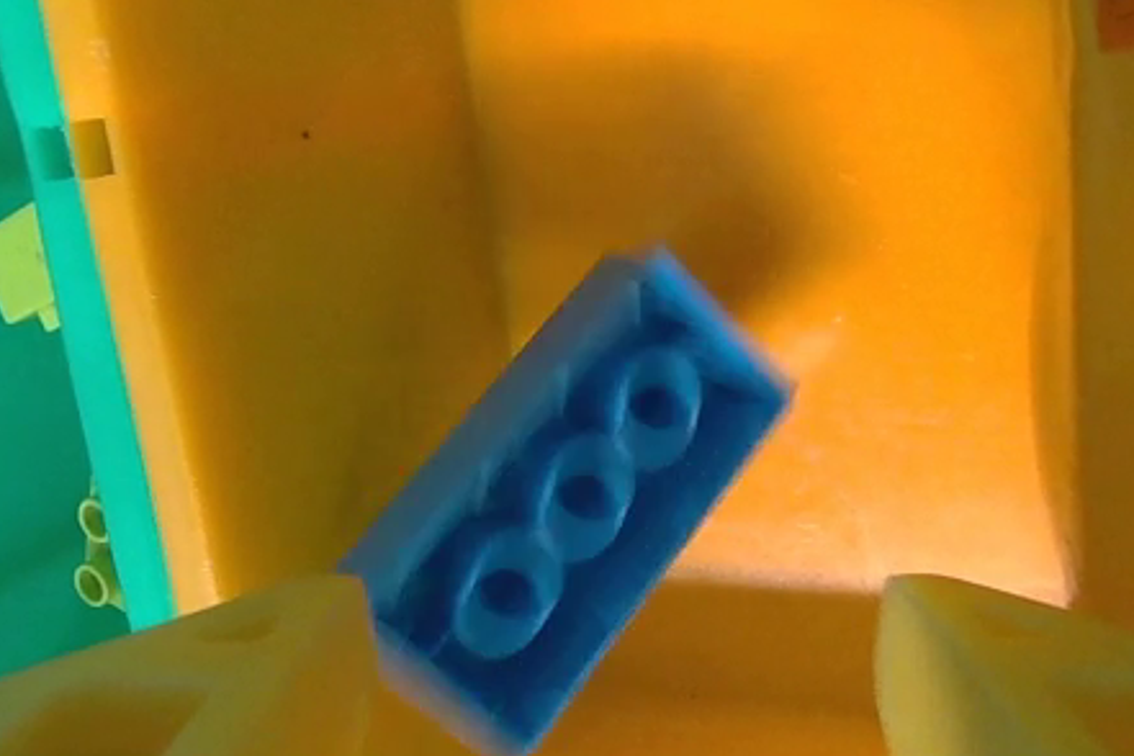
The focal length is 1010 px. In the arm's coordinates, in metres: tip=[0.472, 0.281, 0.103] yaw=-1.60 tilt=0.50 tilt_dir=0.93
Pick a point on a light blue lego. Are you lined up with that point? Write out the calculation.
Light blue lego: at (556, 507)
Going straight down, the gripper lands at: (778, 429)
Error right in the picture ~ -0.021 m
Error up in the picture ~ -0.005 m
Picture right, in the arm's axes = (cos(yaw), sin(yaw)) = (cos(-1.60), sin(-1.60)) = (-0.029, -1.000)
Picture up, in the arm's axes = (-sin(yaw), cos(yaw)) = (1.000, -0.029)
Move = error right * picture right + error up * picture up = -0.021 * (-0.029, -1.000) + (-0.005) * (1.000, -0.029) = (-0.004, 0.021) m
Goal = tip + move = (0.472, 0.281) + (-0.004, 0.021) = (0.468, 0.302) m
Length of the move = sqrt((-0.004)**2 + 0.021**2) = 0.021 m
Lined up (within 0.02 m)? 0.021 >= 0.02, so no
